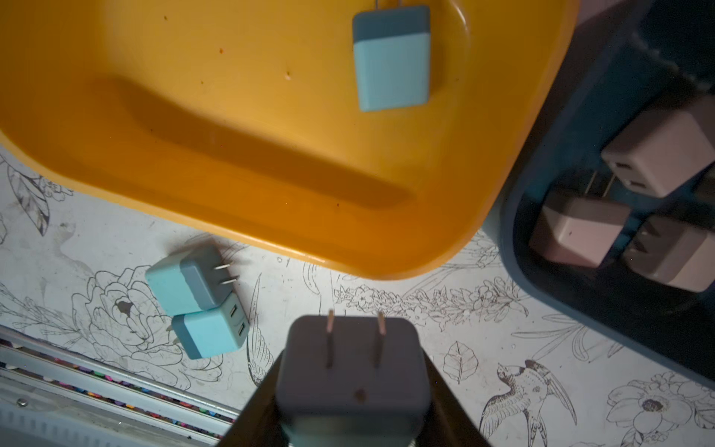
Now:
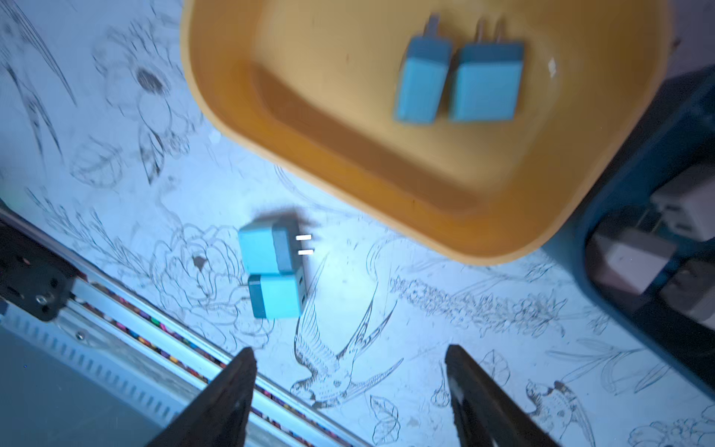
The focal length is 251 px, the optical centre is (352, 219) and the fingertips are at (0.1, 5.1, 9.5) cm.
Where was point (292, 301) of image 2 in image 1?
[226, 335]
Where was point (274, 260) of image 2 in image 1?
[192, 298]
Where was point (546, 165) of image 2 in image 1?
[470, 145]
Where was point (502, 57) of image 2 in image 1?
[403, 29]
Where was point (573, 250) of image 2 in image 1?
[502, 240]
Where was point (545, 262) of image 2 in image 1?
[495, 246]
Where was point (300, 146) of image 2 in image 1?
[189, 167]
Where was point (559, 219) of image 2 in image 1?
[482, 211]
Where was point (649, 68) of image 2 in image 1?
[559, 10]
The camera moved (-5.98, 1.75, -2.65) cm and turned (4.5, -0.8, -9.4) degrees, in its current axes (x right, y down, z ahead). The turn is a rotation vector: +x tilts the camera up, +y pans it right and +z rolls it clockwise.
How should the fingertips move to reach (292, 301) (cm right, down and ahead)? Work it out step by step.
In image 1: (226, 335)
Lens distortion: small
Without the rotation = (226, 335) rotated by (-4.5, 0.8, 9.4) degrees = (206, 336)
Parallax in x = 206 - 292 = -86 px
Pixels from centre = 206 - 352 = -146 px
Depth = (focal length * move right - pixels from centre * move ahead) / parallax = (251 * (-5.98) - (-146) * (-2.65)) / (-86) = (-1500.98 - 386.9) / (-86) = -1887.88 / (-86) = 22.0 cm
Right of the camera: about -5.2 cm
Down from the camera: about 6.7 cm
Offset = (right, down, depth) - fingertips = (-5.2, 6.7, 22.0) - (0.1, 5.1, 9.5) = (-5.3, 1.6, 12.5) cm
Between the fingers? no
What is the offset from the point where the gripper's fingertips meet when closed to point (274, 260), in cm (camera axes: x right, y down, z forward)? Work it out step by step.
In image 1: (192, 298)
Lens distortion: small
Without the rotation = (192, 298) rotated by (-4.5, 0.8, 9.4) degrees = (181, 292)
Parallax in x = 181 - 274 = -93 px
Pixels from centre = 181 - 352 = -171 px
Depth = (focal length * move right - pixels from centre * move ahead) / parallax = (251 * (-5.98) - (-171) * (-2.65)) / (-93) = (-1500.98 - 453.15) / (-93) = -1954.13 / (-93) = 21.0 cm
Right of the camera: about -6.5 cm
Down from the camera: about 3.2 cm
Offset = (right, down, depth) - fingertips = (-6.5, 3.2, 21.0) - (0.1, 5.1, 9.5) = (-6.6, -1.9, 11.5) cm
Between the fingers? no
